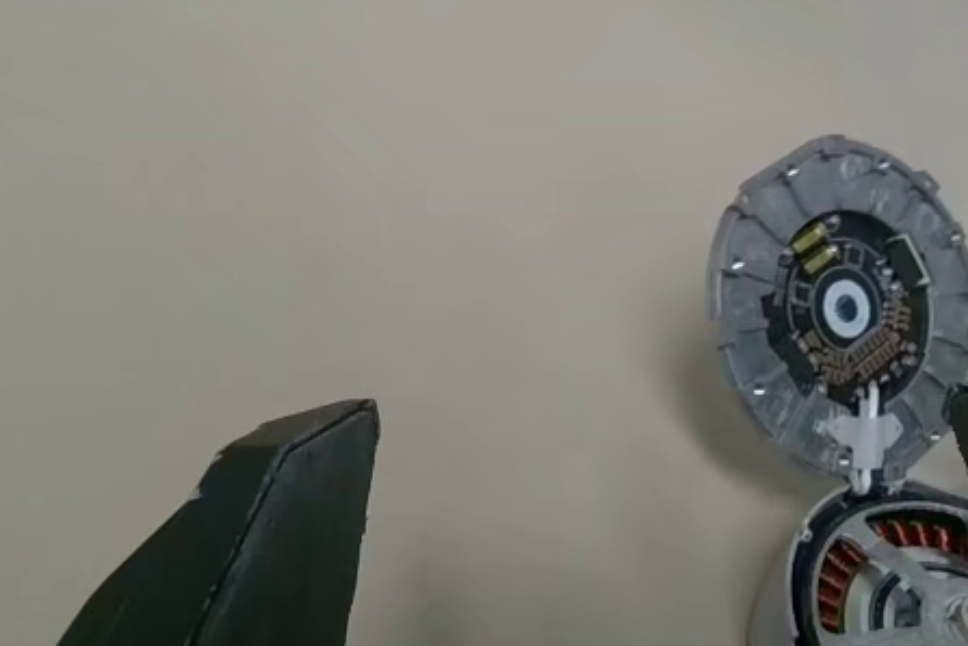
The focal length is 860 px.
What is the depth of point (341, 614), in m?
0.088
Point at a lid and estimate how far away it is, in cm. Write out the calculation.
Position in the image: (847, 287)
Edge pixels: (775, 443), (912, 169)
Apparent size = √((912 - 775)² + (443 - 169)²) = 306 px
Actual size ≈ 7.8 cm
Depth = focal length × actual size / apparent size = 860 × 7.8 / 306 = 21.9 cm
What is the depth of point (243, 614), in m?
0.065
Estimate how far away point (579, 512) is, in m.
0.209
